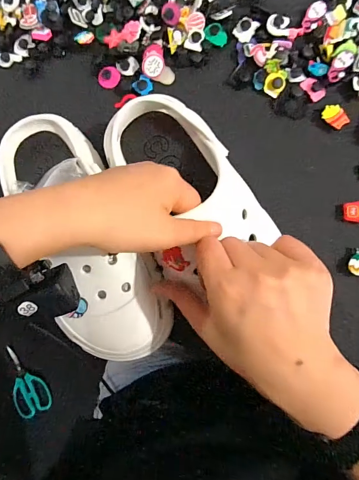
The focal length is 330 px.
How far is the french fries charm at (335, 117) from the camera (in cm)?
34.9
